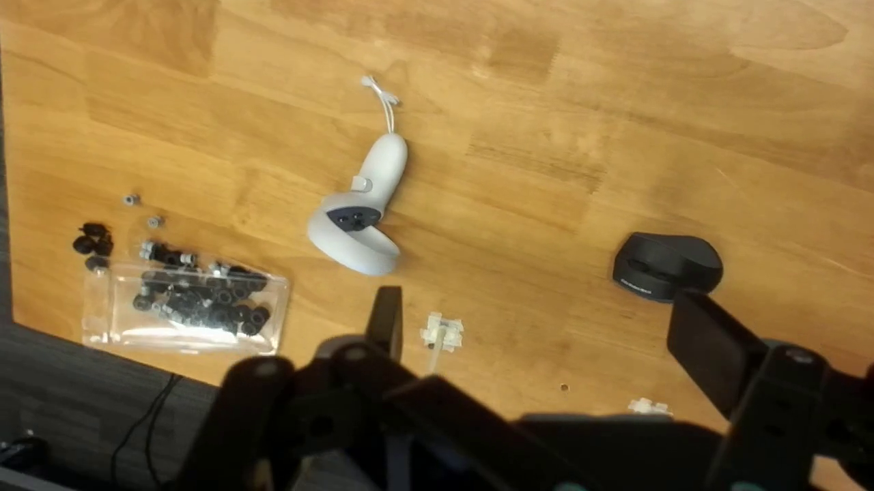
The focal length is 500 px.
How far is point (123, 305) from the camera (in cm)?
60.7
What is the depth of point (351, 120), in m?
0.506
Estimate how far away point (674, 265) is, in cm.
47.0
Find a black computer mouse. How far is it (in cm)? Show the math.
Pixel: (666, 264)
Opposite edges: (665, 302), (670, 235)
Size in pixels = √((670 − 665)² + (302 − 235)²) = 67 px
Real size ≈ 6.5 cm
Depth = focal length × real size / size in pixels = 500 × 6.5 / 67 = 48.5 cm
